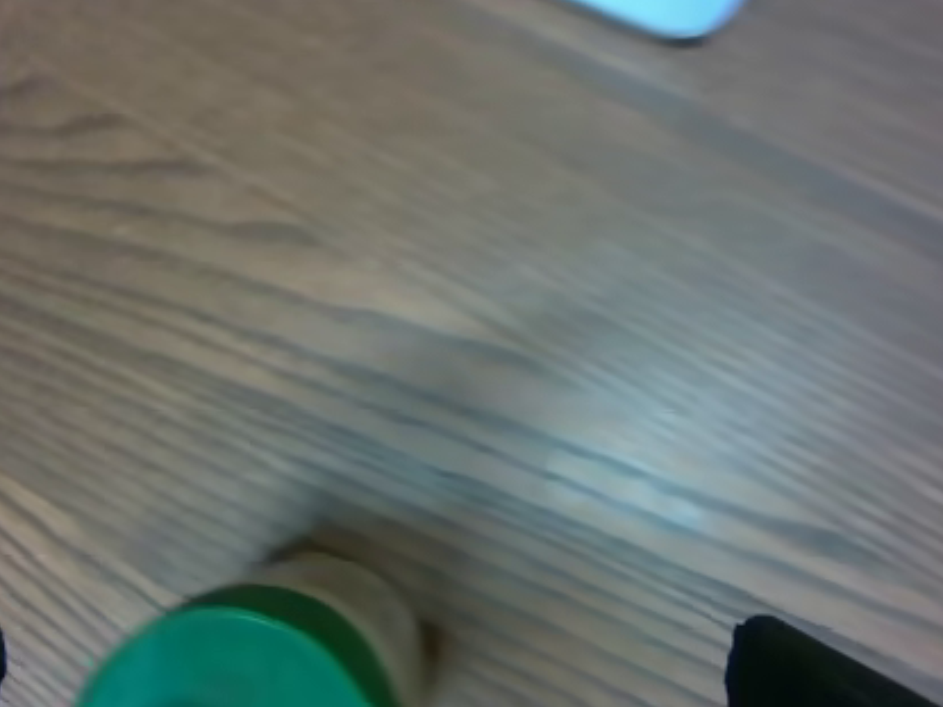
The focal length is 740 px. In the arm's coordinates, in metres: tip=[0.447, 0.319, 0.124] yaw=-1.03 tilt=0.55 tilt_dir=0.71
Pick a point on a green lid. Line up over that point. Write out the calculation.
Green lid: pixel (239, 703)
Going straight down, the gripper lands at: (422, 546)
Gap right in the picture ≈ -0.030 m
Gap up in the picture ≈ -0.021 m
Picture right, in the arm's axes = (cos(yaw), sin(yaw)) = (cos(-1.03), sin(-1.03)) = (0.515, -0.857)
Picture up, in the arm's axes = (-sin(yaw), cos(yaw)) = (0.857, 0.515)
Move = gap right × picture right + gap up × picture up = -0.030 × (0.515, -0.857) + (-0.021) × (0.857, 0.515) = (-0.033, 0.015) m
New position = tip + move = (0.447, 0.319) + (-0.033, 0.015) = (0.414, 0.334) m
Distance to move = √((-0.033)² + 0.015²) = 0.036 m
Lined up before moving (within 0.02 m)? 0.036 ≥ 0.02, so no
